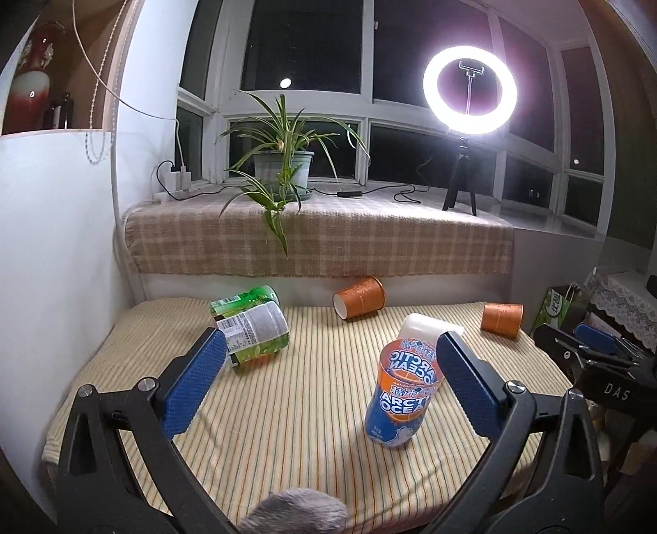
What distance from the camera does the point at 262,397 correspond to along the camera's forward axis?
0.290m

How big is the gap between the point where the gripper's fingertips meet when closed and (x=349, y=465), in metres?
0.201

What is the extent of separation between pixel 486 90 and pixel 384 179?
30.89 inches

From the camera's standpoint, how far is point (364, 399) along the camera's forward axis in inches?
11.70

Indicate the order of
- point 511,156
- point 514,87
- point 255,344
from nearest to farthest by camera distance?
point 255,344 < point 514,87 < point 511,156

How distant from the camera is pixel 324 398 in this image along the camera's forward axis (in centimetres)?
29.9

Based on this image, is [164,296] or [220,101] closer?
[164,296]

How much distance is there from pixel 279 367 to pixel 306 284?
0.660ft

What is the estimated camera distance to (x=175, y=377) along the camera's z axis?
0.068 meters

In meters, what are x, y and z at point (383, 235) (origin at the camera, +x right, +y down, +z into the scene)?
(0.105, -0.049, 0.486)

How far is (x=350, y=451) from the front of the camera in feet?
0.730

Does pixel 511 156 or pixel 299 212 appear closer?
pixel 299 212

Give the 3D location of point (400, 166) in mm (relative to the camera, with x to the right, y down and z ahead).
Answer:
(363, -480, 1207)

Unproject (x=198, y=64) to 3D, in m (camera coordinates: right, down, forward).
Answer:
(-0.617, -0.924, 0.805)

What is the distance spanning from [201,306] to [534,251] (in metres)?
0.872

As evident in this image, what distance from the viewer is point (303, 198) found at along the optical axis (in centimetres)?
56.7

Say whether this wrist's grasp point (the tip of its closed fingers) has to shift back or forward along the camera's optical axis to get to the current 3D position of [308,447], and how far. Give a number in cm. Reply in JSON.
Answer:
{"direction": "forward", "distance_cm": 9.5}

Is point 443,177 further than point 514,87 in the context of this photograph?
Yes

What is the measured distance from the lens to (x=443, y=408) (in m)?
0.276

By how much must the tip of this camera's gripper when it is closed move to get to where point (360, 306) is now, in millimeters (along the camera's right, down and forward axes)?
(58, 50, 328)

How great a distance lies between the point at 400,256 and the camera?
1.668ft

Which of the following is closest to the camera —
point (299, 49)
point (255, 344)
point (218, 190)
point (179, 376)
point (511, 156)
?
point (179, 376)

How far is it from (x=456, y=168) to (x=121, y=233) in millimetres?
815

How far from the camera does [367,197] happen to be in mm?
683

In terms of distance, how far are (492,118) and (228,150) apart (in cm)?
111.0

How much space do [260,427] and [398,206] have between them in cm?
51.2

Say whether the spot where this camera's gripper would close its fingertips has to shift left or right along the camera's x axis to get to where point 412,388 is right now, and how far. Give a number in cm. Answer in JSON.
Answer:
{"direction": "right", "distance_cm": 7.1}
